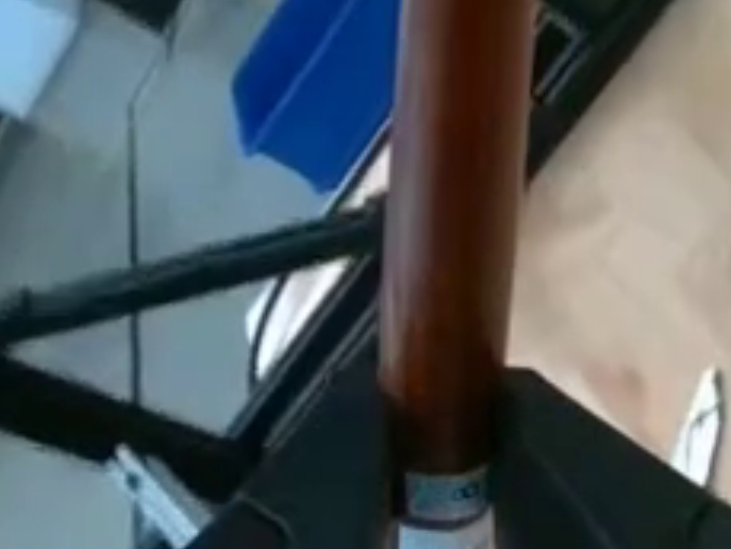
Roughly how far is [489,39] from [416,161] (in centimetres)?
1.2

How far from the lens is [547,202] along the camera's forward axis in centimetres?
54.4

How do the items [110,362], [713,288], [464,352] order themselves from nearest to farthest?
1. [464,352]
2. [713,288]
3. [110,362]

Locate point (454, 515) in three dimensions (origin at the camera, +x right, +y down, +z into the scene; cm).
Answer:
(0.8, 2.3, 10.0)

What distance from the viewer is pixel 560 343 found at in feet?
1.606

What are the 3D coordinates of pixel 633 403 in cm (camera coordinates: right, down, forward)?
(11.1, 5.3, 43.5)

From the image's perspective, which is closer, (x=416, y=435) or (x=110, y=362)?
(x=416, y=435)

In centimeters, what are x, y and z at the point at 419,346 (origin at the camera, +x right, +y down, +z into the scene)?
(0.5, 0.6, 9.5)

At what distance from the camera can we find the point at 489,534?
10.4 cm

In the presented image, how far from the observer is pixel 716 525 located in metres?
0.072

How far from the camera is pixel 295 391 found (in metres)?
0.650

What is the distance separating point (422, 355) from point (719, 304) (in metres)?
0.351

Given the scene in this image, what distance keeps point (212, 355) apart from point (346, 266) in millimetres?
2512

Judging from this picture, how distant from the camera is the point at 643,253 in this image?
1.535 feet

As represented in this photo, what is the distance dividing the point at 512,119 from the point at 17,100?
5237mm

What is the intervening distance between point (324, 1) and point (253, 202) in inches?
33.68

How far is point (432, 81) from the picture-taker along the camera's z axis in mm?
87

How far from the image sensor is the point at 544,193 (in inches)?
21.61

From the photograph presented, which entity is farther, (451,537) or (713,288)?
(713,288)

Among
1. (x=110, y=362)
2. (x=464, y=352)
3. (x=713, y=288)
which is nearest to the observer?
(x=464, y=352)

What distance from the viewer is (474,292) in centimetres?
9.3

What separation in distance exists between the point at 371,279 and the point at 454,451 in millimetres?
525
